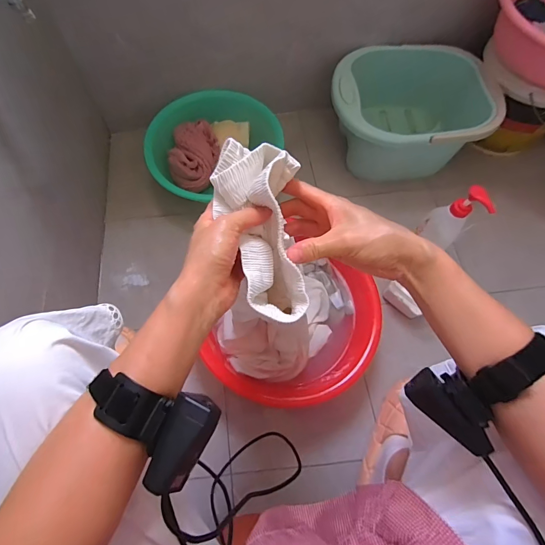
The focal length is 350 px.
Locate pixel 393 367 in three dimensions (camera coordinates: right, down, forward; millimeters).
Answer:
(253, 198, 815)

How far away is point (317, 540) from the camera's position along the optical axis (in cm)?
39.8

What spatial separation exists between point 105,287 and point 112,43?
59.4cm

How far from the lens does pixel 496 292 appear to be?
3.042ft

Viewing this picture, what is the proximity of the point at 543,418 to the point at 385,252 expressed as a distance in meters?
0.165

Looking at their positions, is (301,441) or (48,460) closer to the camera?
(48,460)

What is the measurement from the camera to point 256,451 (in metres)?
0.724

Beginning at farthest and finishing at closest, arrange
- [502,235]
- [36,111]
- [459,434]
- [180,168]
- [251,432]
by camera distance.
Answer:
[502,235] → [180,168] → [251,432] → [36,111] → [459,434]

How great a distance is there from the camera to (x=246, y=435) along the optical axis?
0.754m

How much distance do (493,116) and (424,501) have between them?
2.650 ft

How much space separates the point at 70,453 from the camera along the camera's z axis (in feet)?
0.821

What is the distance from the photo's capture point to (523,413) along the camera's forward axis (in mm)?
309

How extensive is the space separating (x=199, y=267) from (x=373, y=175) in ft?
2.698

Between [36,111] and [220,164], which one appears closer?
[220,164]

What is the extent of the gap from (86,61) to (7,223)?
1.632 feet

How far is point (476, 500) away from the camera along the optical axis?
367 mm

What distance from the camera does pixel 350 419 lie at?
77.6cm

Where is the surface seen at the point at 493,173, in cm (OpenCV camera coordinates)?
(58.3, -27.3, 99.4)

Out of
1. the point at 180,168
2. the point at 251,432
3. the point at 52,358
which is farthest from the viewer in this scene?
the point at 180,168

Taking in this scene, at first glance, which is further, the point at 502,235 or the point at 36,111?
the point at 502,235

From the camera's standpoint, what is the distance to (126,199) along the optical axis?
901mm

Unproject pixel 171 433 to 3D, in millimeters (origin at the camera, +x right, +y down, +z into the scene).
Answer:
(-78, 118, 263)

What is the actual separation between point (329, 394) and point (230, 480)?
25.9cm
